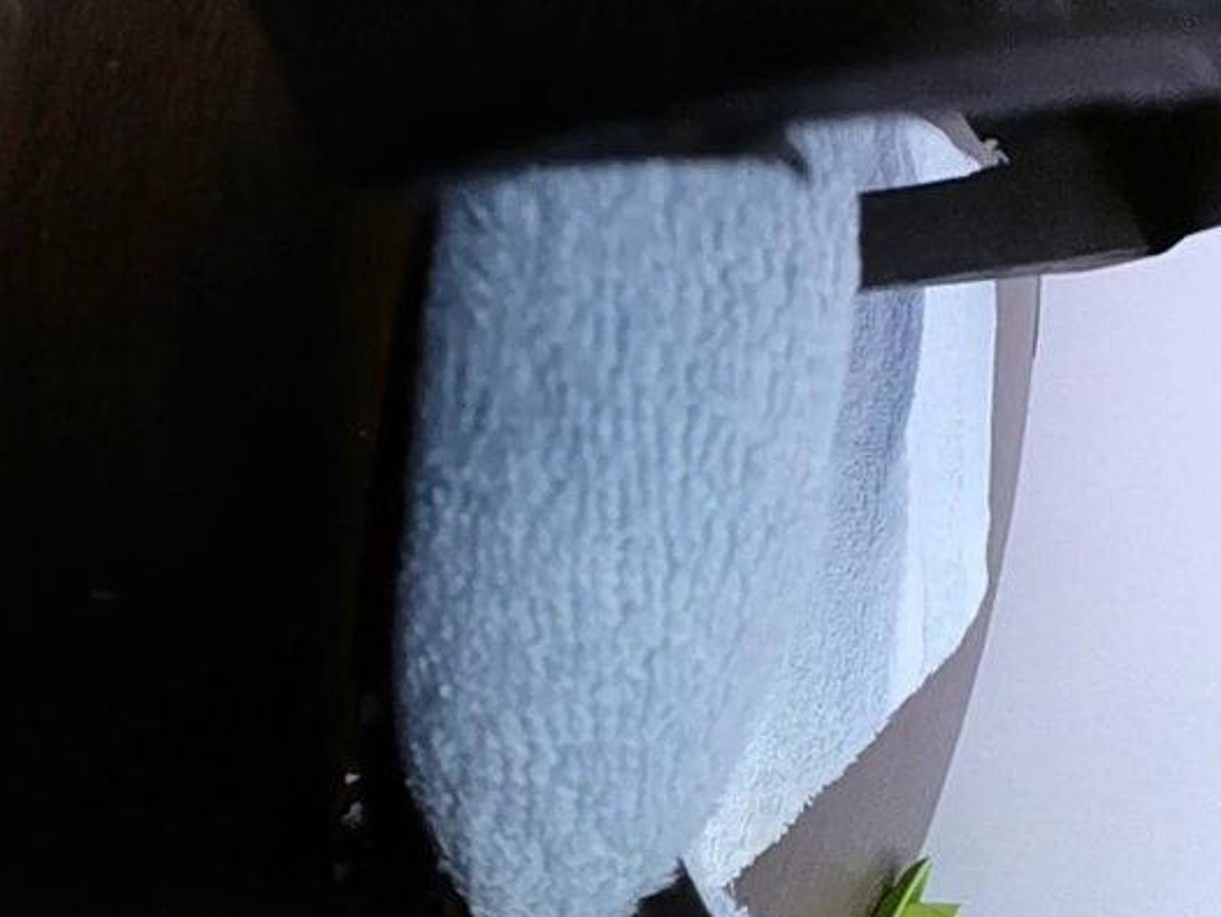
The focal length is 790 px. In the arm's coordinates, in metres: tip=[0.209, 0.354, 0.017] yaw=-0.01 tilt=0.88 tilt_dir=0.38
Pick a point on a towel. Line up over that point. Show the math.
Towel: at (625, 493)
Where the gripper would land: (486, 756)
Gap right in the picture ~ -0.018 m, ignoring height (the point only appears right of the landing spot because of the viewpoint)
Gap up in the picture ~ 0.050 m
Picture right, in the arm's axes = (cos(yaw), sin(yaw)) = (cos(-0.01), sin(-0.01)) = (1.000, -0.010)
Picture up, in the arm's axes = (-sin(yaw), cos(yaw)) = (0.010, 1.000)
Move = gap right * picture right + gap up * picture up = -0.018 * (1.000, -0.010) + 0.050 * (0.010, 1.000) = (-0.017, 0.050) m
Goal = tip + move = (0.209, 0.354) + (-0.017, 0.050) = (0.192, 0.404) m
Distance to move = sqrt((-0.017)**2 + 0.050**2) = 0.053 m
Lined up before the move (within 0.02 m)? 0.053 >= 0.02, so no
